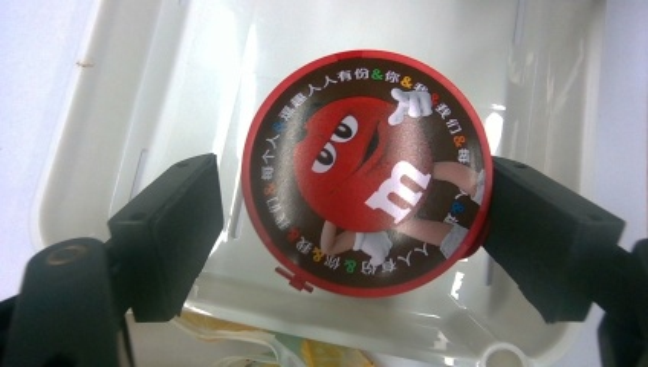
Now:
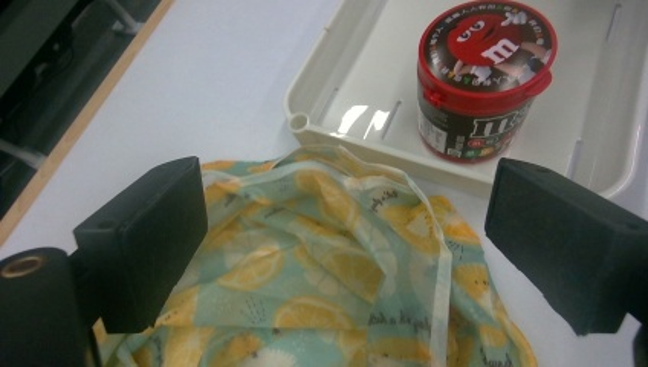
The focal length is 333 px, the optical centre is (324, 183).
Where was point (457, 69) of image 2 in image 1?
[328, 243]
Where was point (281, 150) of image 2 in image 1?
hidden
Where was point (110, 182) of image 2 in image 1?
out of view
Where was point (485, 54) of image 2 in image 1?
[373, 202]
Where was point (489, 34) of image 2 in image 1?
[372, 150]
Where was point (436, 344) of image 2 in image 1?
out of view
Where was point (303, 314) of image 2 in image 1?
out of view
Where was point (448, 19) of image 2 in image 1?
[285, 110]
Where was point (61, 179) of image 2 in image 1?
out of view
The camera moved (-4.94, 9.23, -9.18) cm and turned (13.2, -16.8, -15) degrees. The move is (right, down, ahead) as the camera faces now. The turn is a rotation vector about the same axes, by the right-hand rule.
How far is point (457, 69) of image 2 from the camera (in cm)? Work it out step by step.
Same point in image 1: (328, 243)
Lens distortion: small
With the camera's turn undone = (328, 243) rotated by (-13.2, 16.8, 15) degrees = (403, 344)
Parallax in y = 344 − 69 = 275 px
Pixels from centre = 344 − 183 = 161 px
Depth = (focal length × move down − pixels from centre × move ahead) ÷ parallax = (333 × 9.23 − 161 × (-9.18)) ÷ 275 = (3073.59 − (-1477.98)) ÷ 275 = 4551.57 ÷ 275 = 16.6 cm
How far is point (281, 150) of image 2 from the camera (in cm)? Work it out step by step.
Same point in image 1: hidden, so can't triangulate
Depth by eye ≈ 27.2 cm
